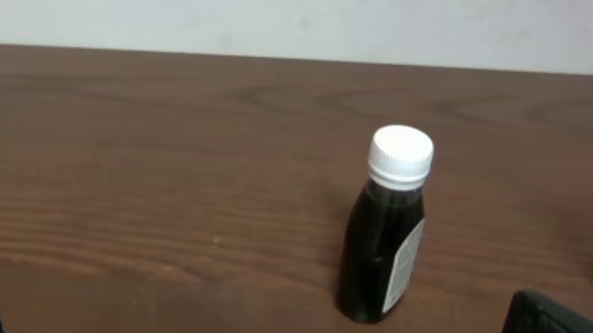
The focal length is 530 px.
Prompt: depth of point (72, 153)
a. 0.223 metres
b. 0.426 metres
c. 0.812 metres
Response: b

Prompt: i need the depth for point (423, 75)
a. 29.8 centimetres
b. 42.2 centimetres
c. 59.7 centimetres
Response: c

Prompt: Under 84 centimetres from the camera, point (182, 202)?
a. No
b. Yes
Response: b

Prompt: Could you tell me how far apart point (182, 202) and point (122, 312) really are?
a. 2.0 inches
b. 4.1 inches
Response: b

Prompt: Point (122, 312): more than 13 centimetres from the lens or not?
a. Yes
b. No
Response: a

